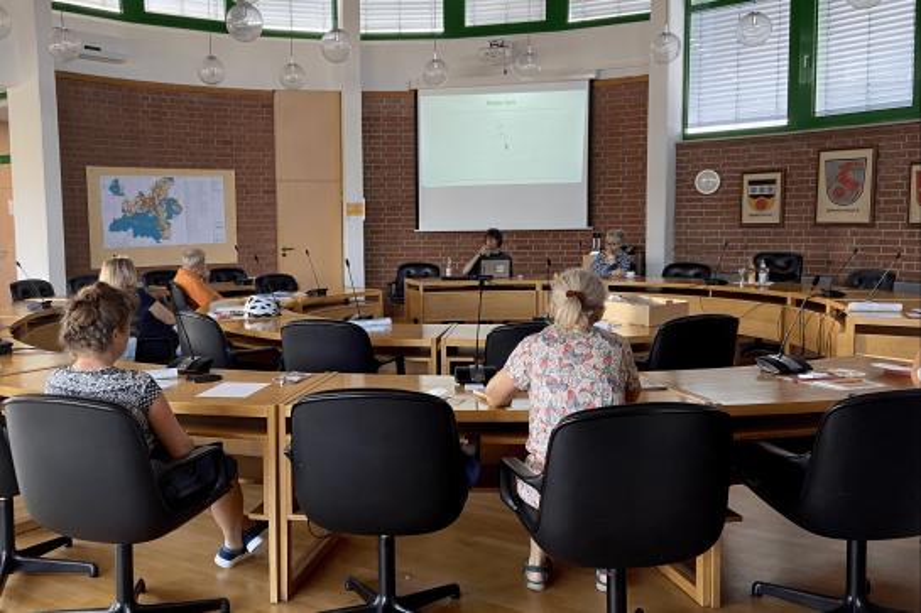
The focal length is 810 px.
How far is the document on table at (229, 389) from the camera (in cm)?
315.6
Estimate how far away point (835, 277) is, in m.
6.137
